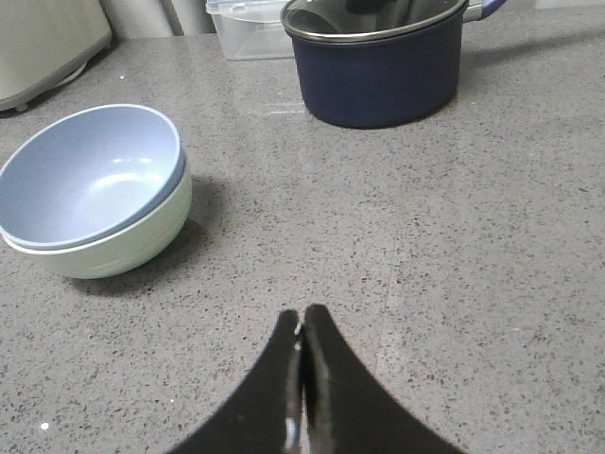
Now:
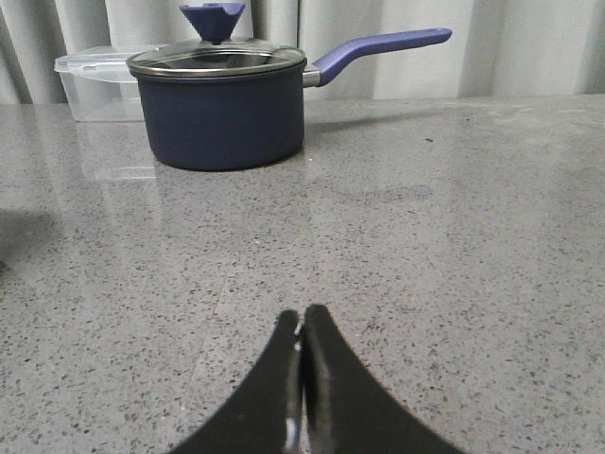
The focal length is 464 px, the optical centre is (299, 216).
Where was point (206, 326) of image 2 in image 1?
[381, 320]
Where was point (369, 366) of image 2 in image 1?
[535, 381]
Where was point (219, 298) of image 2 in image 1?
[389, 289]
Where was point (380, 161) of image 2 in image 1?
[547, 112]
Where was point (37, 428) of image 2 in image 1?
hidden
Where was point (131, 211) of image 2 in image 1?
[297, 180]
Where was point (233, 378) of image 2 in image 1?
[410, 378]
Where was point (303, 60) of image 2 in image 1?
[466, 0]
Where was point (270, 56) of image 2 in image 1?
[429, 0]
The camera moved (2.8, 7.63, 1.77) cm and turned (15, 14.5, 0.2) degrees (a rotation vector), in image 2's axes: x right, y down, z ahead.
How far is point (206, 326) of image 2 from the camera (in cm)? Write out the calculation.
Same point in image 1: (381, 320)
Lens distortion: small
Corrected for the turn = (381, 320) rotated by (-15, -14.5, -0.2) degrees = (265, 457)
Parallax in y = 457 - 326 = 131 px
Pixels from centre = 457 - 216 = 241 px
Depth = (focal length * move down - pixels from centre * move ahead) / parallax = (464 * 7.63 - 241 * 1.77) / 131 = (3540.32 - 426.57) / 131 = 3113.75 / 131 = 23.8 cm
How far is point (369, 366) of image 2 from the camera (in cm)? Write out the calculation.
Same point in image 1: (535, 381)
Lens distortion: small
Corrected for the turn = (535, 381) rotated by (-15, -14.5, -0.2) degrees = (423, 510)
Parallax in y = 510 - 366 = 144 px
Pixels from centre = 510 - 216 = 294 px
Depth = (focal length * move down - pixels from centre * move ahead) / parallax = (464 * 7.63 - 294 * 1.77) / 144 = (3540.32 - 520.38) / 144 = 3019.94 / 144 = 21.0 cm
